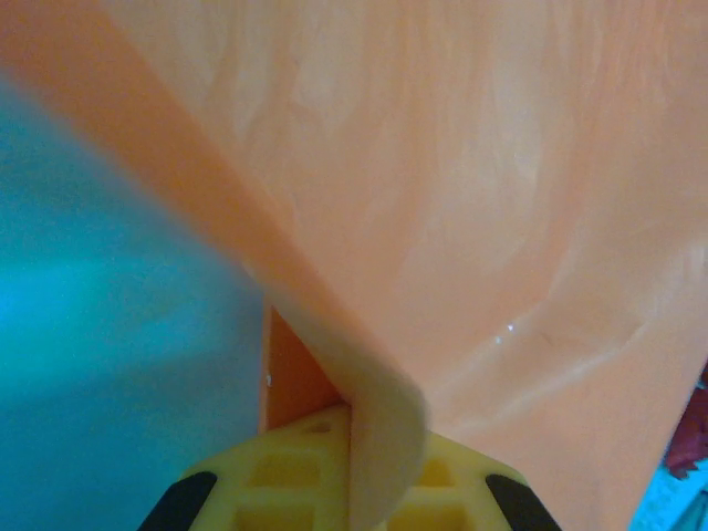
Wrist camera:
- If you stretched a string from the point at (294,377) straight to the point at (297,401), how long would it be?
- 0.2 inches
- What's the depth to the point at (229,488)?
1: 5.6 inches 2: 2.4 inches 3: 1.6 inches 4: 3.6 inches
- 2
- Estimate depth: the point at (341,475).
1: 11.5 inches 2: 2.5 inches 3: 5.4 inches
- 2
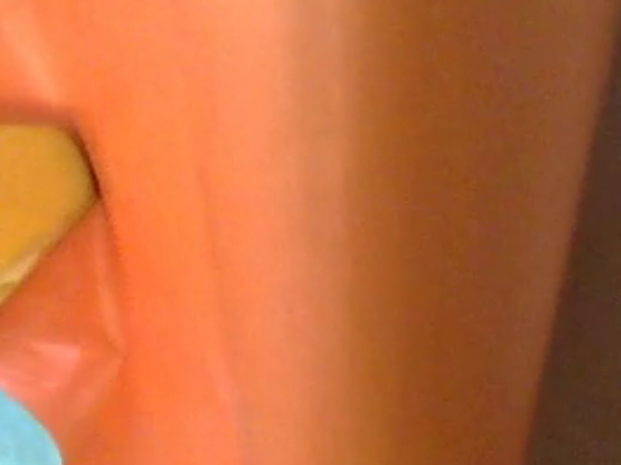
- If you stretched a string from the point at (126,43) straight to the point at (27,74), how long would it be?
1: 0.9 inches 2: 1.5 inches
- 2
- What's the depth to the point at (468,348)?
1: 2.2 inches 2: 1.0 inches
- 1
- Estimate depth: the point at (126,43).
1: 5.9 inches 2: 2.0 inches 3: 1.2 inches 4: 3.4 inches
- 1
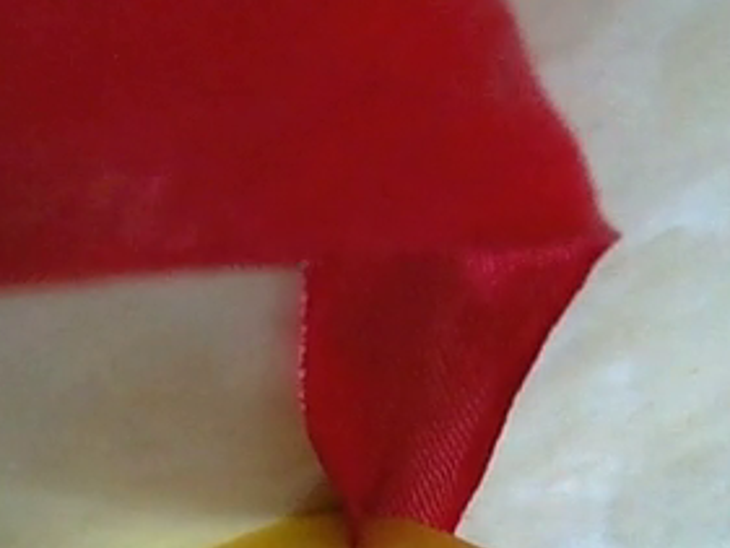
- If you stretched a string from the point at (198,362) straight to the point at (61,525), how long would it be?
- 0.7 inches
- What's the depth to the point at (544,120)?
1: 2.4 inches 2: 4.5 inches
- 1
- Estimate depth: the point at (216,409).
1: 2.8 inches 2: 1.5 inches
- 1
